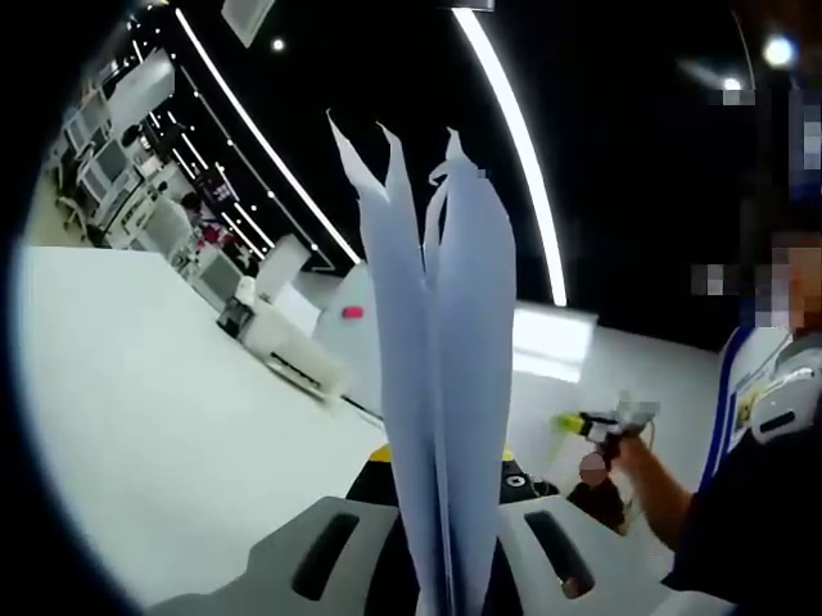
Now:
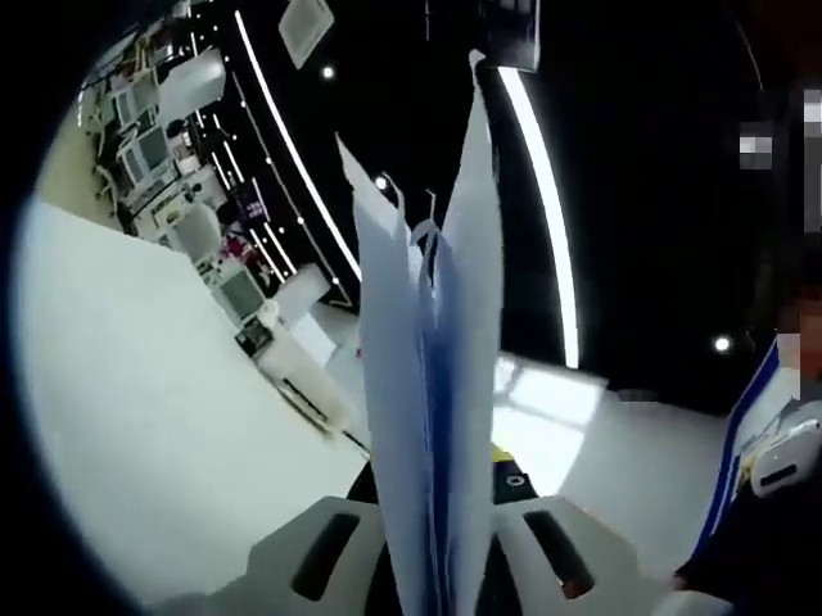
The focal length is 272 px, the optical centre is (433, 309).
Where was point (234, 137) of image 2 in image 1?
[192, 128]
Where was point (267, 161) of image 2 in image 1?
[229, 143]
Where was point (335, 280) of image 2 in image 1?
[314, 246]
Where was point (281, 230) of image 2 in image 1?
[254, 208]
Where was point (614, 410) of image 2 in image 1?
[608, 345]
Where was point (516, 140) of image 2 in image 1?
[481, 83]
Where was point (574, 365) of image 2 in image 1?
[563, 303]
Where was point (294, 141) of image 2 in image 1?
[254, 119]
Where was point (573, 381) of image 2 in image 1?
[563, 318]
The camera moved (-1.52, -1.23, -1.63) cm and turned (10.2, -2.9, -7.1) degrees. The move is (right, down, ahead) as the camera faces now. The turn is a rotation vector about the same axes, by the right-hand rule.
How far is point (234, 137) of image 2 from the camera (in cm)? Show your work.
Same point in image 1: (192, 128)
Lens distortion: too large to triangulate
Depth by eye ≈ 377.9 cm
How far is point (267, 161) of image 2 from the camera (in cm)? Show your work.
Same point in image 1: (229, 143)
Lens distortion: too large to triangulate
Depth by eye ≈ 391.7 cm
